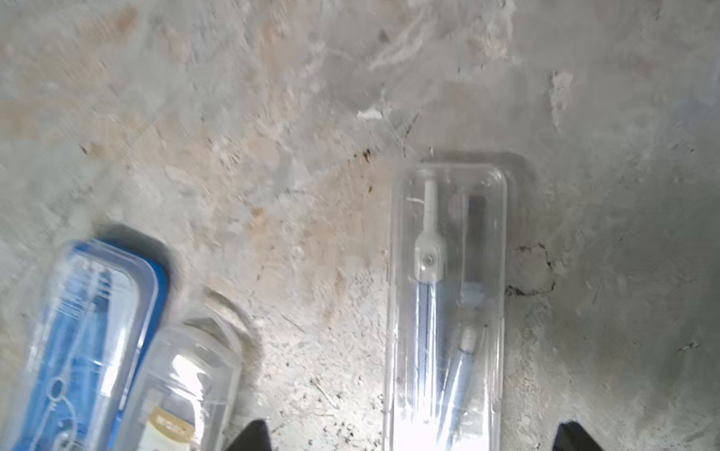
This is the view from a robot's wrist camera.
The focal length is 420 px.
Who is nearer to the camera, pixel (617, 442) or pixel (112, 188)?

pixel (617, 442)

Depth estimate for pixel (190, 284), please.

about 213 millimeters

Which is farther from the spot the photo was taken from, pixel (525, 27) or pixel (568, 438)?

pixel (525, 27)

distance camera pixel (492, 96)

about 175 millimeters

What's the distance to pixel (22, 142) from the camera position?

about 243 millimeters

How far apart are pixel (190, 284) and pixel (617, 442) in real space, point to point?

about 199 millimeters

